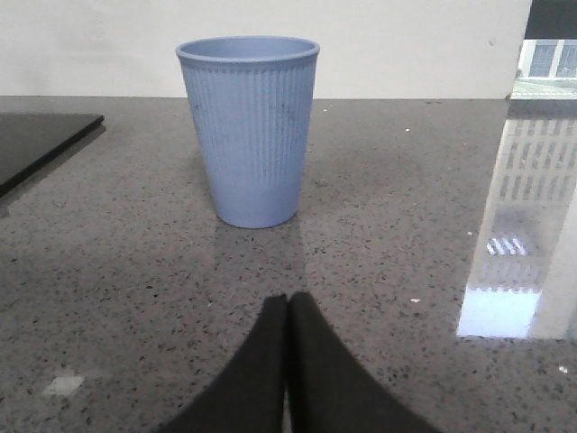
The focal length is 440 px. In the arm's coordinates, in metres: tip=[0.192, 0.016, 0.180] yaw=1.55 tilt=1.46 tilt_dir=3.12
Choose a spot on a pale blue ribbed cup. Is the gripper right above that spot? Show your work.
Pale blue ribbed cup: pixel (249, 83)
Where the gripper would land: below the image
Offset right in the image ~ -0.018 m
Offset up in the image ~ 0.141 m
Image right, in the arm's axes = (cos(yaw), sin(yaw)) = (cos(1.55), sin(1.55)) = (0.021, 1.000)
Image up, in the arm's axes = (-sin(yaw), cos(yaw)) = (-1.000, 0.021)
Move = offset right * image right + offset up * image up = -0.018 * (0.021, 1.000) + 0.141 * (-1.000, 0.021) = (-0.141, -0.015) m
Goal = tip + move = (0.192, 0.016) + (-0.141, -0.015) = (0.051, 0.001) m
Distance to move = sqrt((-0.141)**2 + (-0.015)**2) = 0.142 m
Lined up (within 0.02 m)? 0.142 >= 0.02, so no
